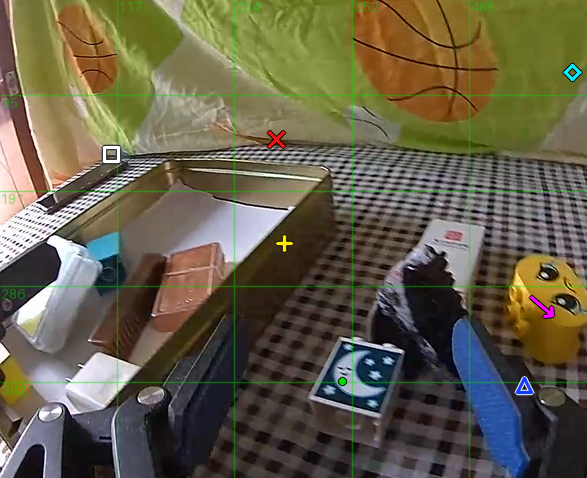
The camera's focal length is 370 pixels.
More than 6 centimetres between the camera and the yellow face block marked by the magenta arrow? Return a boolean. true
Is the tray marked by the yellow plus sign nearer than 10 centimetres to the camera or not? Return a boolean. false
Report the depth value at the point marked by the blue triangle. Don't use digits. seven centimetres
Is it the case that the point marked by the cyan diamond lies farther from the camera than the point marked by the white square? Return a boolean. false
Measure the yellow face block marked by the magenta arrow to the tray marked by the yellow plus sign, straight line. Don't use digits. sixteen centimetres
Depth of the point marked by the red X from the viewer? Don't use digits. forty-nine centimetres
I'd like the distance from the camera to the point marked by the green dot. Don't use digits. fifteen centimetres
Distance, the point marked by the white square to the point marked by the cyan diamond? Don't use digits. sixty-nine centimetres
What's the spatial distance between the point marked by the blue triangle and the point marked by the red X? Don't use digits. forty-six centimetres
